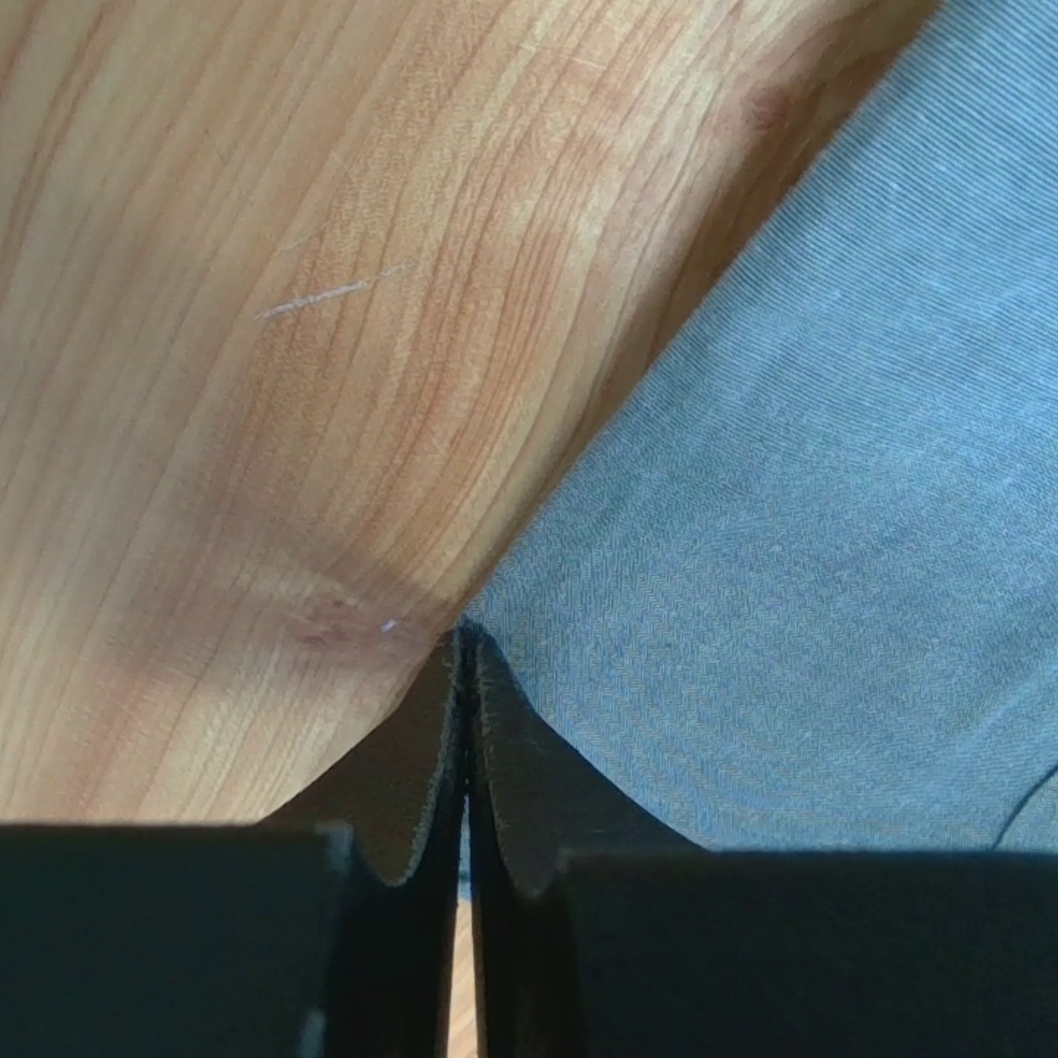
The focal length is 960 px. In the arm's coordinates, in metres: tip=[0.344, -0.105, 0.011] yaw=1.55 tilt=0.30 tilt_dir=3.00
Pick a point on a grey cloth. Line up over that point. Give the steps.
Grey cloth: at (947, 585)
Going straight down, the gripper lands at: (468, 658)
Gap right in the image ≈ 0.073 m
Gap up in the image ≈ 0.013 m
Image right, in the arm's axes = (cos(yaw), sin(yaw)) = (cos(1.55), sin(1.55)) = (0.021, 1.000)
Image up, in the arm's axes = (-sin(yaw), cos(yaw)) = (-1.000, 0.021)
Move = gap right × image right + gap up × image up = 0.073 × (0.021, 1.000) + 0.013 × (-1.000, 0.021) = (-0.011, 0.073) m
Target = tip + move = (0.344, -0.105) + (-0.011, 0.073) = (0.333, -0.032) m
Length of the move = √((-0.011)² + 0.073²) = 0.074 m
Already lined up (within 0.02 m)? 0.074 ≥ 0.02, so no
